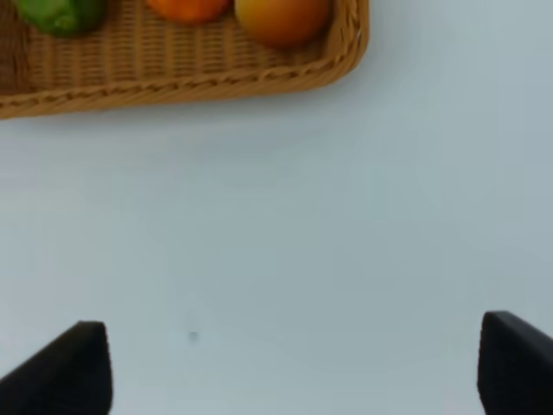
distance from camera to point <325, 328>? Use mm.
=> Around 370 millimetres.
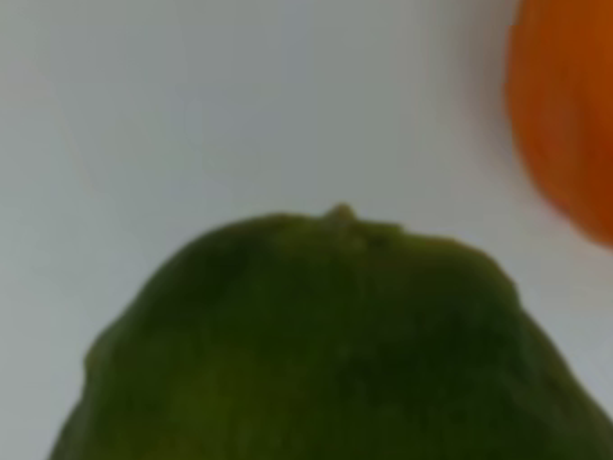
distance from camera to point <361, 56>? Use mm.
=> Around 230 millimetres.
